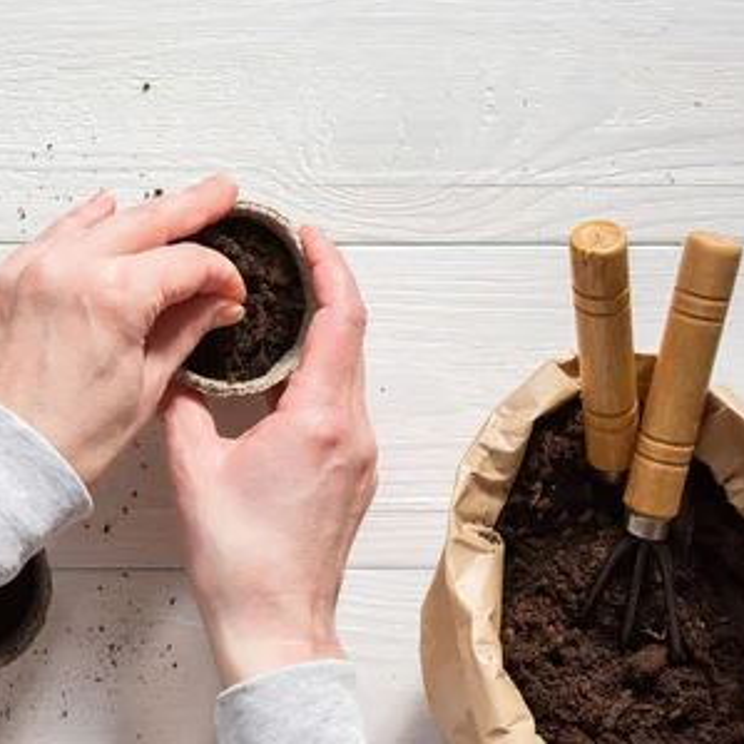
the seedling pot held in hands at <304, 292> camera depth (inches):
29.9
